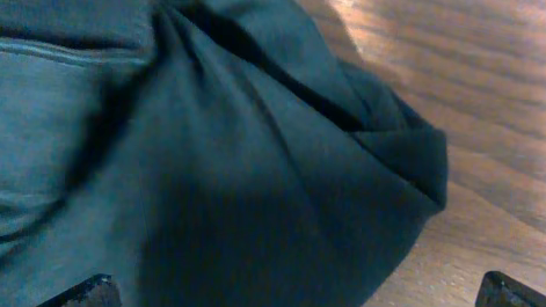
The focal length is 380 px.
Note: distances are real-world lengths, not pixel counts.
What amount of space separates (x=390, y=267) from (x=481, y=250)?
0.035 m

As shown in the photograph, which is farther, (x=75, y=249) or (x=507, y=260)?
(x=75, y=249)

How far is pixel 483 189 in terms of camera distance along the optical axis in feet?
0.459

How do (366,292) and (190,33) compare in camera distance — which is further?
(190,33)

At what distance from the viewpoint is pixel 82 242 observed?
0.515 ft

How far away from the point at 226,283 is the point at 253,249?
17 mm

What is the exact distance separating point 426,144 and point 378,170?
0.069 feet

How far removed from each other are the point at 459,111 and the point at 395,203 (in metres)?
0.046

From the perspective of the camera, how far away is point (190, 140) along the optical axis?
0.158 meters

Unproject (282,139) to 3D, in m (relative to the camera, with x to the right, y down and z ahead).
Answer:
(0.004, -0.006, 0.152)

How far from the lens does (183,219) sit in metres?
0.155

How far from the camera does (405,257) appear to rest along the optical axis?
14.1cm

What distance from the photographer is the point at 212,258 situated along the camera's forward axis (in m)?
0.150

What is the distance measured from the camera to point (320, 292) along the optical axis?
14.0 cm

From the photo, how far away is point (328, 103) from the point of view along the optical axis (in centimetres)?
15.3

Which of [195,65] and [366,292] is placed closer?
[366,292]

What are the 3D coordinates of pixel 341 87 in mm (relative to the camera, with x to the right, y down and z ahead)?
(28, -27, 152)

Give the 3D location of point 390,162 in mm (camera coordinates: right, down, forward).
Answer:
(46, 4, 144)

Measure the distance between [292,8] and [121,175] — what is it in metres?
0.099

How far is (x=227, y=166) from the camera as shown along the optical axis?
0.154 metres

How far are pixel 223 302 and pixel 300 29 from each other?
11.4 centimetres
